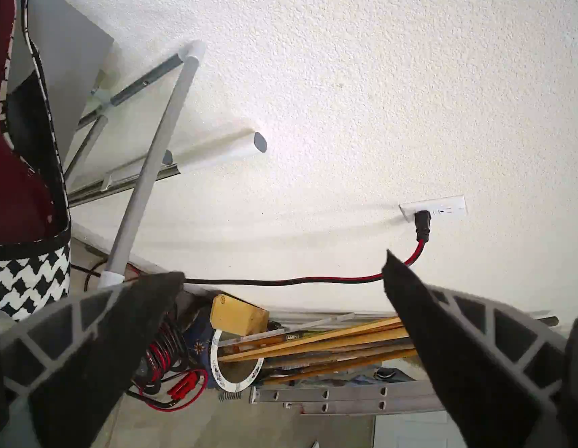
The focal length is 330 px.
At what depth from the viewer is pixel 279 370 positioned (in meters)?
1.756

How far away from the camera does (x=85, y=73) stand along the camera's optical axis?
0.272m

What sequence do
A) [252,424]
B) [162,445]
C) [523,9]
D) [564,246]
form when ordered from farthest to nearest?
[252,424]
[162,445]
[564,246]
[523,9]

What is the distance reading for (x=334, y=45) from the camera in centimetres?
33.6

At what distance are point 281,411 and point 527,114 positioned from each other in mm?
2270

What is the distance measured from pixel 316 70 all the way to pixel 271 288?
3.160ft

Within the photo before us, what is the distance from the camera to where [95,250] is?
119.3 cm

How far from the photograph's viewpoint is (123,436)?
1.217m

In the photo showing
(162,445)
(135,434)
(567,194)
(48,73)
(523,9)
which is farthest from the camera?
(162,445)

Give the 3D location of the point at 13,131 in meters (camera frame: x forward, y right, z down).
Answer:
(0.191, -0.186, -0.060)

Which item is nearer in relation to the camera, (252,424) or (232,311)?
(232,311)

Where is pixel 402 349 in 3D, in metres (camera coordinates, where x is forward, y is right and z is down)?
(1.371, 0.476, 0.527)

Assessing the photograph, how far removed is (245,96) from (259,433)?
2095 mm

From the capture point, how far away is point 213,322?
1290mm

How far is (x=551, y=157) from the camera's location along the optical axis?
43.3cm

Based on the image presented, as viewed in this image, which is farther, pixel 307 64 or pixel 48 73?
pixel 307 64

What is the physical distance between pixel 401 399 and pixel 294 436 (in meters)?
1.092

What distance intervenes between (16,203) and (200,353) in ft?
4.015

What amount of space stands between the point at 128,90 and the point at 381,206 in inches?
18.12

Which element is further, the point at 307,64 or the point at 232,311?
the point at 232,311

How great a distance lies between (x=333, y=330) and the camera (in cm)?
136.0

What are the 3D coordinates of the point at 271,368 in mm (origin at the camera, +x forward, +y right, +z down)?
(1696, -88, 743)

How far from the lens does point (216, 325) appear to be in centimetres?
130.1
